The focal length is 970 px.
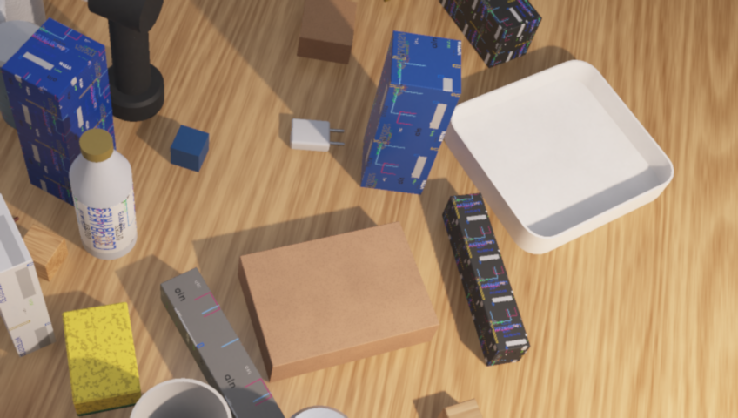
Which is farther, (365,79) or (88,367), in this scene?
(365,79)

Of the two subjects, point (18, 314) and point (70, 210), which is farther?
point (70, 210)

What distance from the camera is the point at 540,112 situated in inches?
48.61

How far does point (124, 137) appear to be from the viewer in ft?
3.673

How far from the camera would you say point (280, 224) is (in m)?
1.094

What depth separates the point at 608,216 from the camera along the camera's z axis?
1.146 metres

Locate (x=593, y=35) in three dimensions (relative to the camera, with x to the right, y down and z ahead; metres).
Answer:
(0.309, -0.238, 1.324)

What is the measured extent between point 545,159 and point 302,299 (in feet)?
1.251

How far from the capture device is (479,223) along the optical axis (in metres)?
1.085

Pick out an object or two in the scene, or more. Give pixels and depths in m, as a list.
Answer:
- sponge [101,359]: 0.940 m
- bottle [103,197]: 0.931 m

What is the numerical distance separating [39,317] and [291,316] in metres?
0.244

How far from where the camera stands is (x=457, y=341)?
3.460ft

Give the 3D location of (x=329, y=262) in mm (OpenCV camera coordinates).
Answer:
(-42, 57, 1027)

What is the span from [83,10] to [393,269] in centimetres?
52.2

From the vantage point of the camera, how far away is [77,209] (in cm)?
96.7

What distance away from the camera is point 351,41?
119.9 cm

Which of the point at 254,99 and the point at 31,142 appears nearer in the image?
the point at 31,142

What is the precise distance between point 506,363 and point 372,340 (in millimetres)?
162
